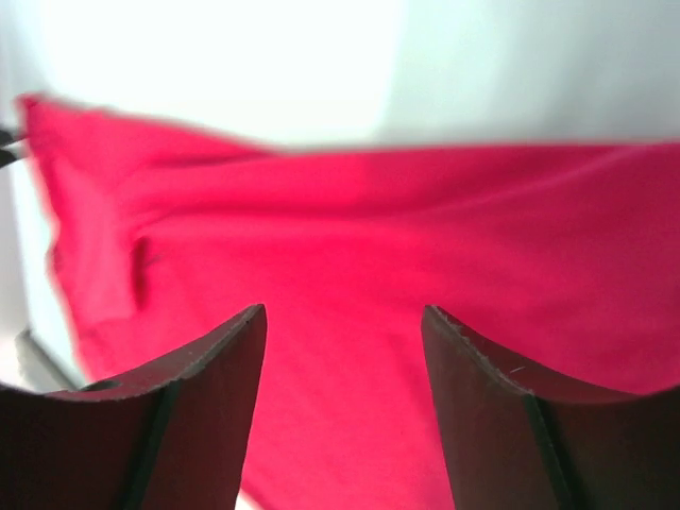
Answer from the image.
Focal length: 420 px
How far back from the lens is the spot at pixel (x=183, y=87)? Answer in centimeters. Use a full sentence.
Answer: The distance between the lens and the spot at pixel (x=183, y=87) is 33.8 cm.
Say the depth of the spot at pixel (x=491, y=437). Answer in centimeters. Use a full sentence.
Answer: Relative to the camera, the spot at pixel (x=491, y=437) sits at a depth of 8.4 cm.
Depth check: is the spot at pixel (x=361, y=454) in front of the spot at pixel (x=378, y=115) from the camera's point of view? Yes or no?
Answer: no
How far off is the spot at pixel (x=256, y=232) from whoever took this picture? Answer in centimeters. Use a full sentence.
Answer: The range from the camera to the spot at pixel (x=256, y=232) is 29.8 cm.
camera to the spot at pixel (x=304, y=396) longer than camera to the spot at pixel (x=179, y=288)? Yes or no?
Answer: no
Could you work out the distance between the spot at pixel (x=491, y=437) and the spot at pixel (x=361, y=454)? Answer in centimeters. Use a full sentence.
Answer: A straight line from the spot at pixel (x=491, y=437) to the spot at pixel (x=361, y=454) would be 23.9 cm long.
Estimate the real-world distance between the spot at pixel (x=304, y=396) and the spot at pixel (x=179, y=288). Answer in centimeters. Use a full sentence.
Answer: As the crow flies, the spot at pixel (x=304, y=396) to the spot at pixel (x=179, y=288) is 16.5 cm.
